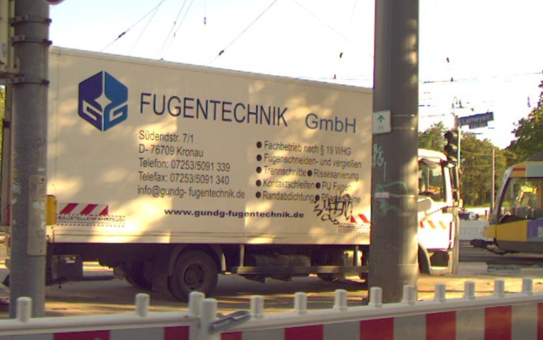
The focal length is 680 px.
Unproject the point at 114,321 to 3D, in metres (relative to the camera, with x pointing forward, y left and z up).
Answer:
(8.49, 2.00, -1.87)

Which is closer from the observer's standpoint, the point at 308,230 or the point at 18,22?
the point at 18,22

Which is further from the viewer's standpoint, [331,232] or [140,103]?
[331,232]

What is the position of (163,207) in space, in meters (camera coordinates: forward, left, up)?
(9.70, 1.56, -0.51)

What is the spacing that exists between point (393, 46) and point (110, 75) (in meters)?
4.01

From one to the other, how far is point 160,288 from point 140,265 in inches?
20.5

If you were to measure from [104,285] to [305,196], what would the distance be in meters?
3.59

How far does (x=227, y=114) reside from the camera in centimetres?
1035

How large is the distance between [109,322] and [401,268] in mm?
4318

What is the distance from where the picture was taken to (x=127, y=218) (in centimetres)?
938

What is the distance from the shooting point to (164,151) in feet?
31.9

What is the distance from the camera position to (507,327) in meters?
3.44

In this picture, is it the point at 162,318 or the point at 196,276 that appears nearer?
the point at 162,318

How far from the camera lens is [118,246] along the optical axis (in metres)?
10.1

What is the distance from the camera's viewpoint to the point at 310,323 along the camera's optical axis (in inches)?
316

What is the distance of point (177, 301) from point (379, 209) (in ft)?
10.3

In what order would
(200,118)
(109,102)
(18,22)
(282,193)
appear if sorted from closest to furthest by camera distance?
(18,22)
(109,102)
(200,118)
(282,193)

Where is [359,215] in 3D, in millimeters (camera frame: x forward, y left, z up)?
(11827, -1437, -744)

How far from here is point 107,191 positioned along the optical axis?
30.2 feet

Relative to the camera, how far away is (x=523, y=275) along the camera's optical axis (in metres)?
14.7

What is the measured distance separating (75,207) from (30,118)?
15.4 ft

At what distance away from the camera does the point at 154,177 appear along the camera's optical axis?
9640mm

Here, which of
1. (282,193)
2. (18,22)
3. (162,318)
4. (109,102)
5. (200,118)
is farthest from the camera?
(282,193)
